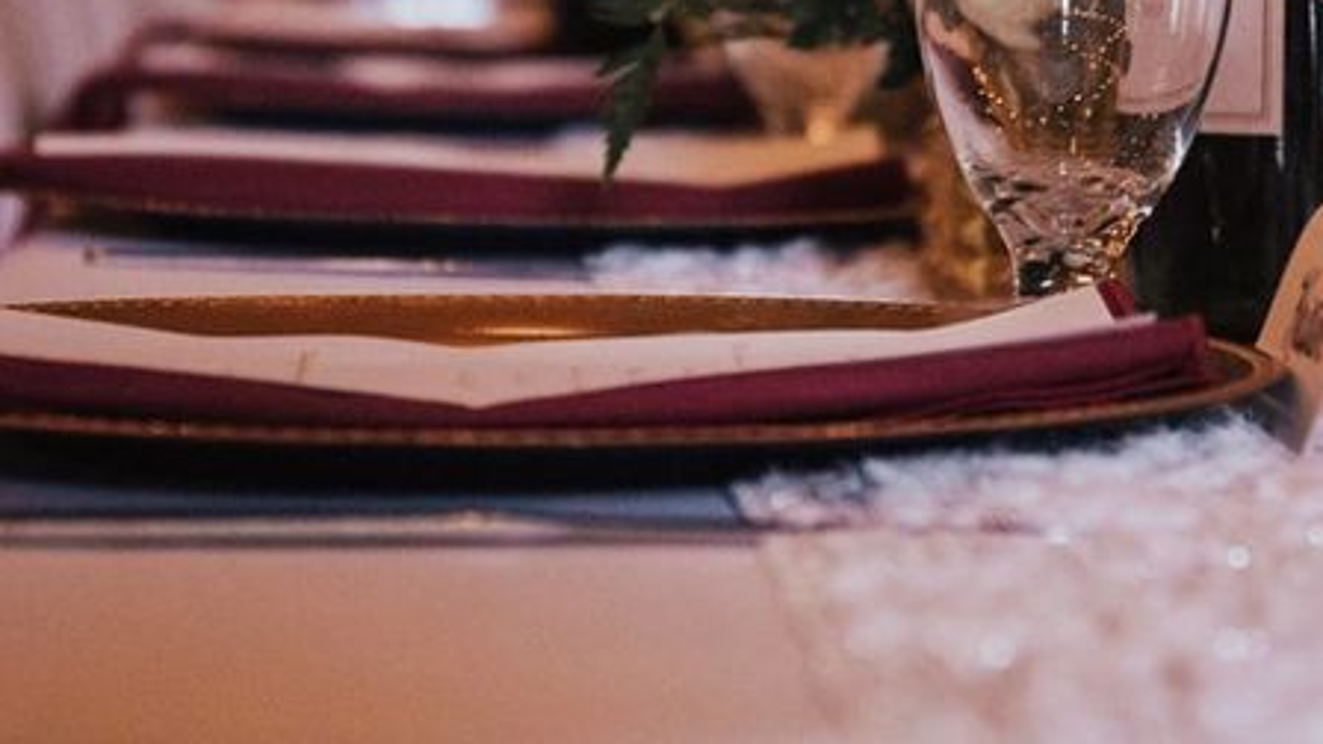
**Question:** Report the longest visible dimension of the folded napkin at (388, 90). Measure in m. Number only.
**Answer:** 0.29

**Question:** i need the depth for the folded napkin at (388, 90)
Measure in m. Number only.
**Answer:** 1.96

